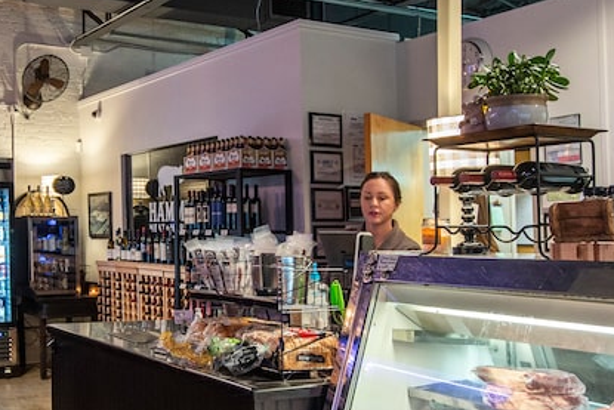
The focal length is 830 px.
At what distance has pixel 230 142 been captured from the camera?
7.06 metres

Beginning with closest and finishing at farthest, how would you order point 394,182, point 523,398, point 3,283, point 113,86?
point 523,398 < point 394,182 < point 3,283 < point 113,86

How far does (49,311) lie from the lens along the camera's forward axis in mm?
9132

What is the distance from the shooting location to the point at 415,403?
2607 mm

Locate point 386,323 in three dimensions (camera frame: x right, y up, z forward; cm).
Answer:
(25, -37, 260)

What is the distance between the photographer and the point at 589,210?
6.98 ft

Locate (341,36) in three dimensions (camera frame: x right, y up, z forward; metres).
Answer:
(0.27, 1.42, 7.29)

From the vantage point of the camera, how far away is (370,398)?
2530mm

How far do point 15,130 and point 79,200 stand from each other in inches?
48.5

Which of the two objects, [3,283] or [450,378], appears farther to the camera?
[3,283]

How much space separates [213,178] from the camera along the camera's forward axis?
754 cm

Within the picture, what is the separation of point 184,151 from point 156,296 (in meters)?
1.64

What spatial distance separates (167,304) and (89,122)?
3584mm

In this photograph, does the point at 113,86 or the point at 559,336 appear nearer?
the point at 559,336

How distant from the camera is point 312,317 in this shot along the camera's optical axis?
312 cm

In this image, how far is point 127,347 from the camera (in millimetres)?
3730

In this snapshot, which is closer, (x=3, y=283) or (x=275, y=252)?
(x=275, y=252)

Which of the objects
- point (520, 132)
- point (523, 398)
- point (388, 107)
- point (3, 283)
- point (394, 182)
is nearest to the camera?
point (523, 398)

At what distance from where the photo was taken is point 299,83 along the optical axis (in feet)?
23.0

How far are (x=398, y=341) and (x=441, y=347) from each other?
131mm

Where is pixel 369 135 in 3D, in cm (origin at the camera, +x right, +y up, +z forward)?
(50, 56, 693)

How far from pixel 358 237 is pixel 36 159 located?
25.9ft

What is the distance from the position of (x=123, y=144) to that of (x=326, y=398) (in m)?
7.62
